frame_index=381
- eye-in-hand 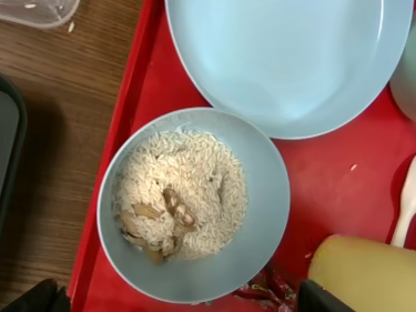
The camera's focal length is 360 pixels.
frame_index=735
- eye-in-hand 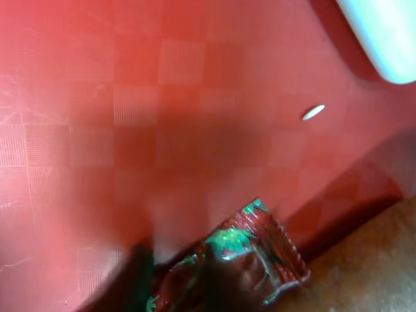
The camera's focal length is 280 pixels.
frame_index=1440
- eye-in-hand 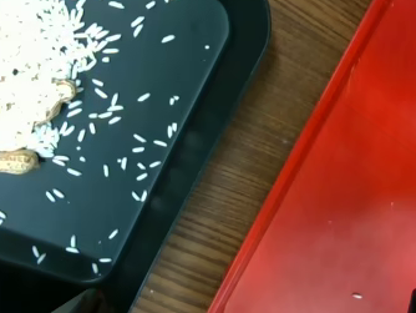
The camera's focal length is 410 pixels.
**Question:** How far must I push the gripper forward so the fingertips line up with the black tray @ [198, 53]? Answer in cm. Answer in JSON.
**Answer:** {"answer_cm": 13.0}

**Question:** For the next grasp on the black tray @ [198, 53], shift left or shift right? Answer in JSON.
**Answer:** {"answer": "left"}

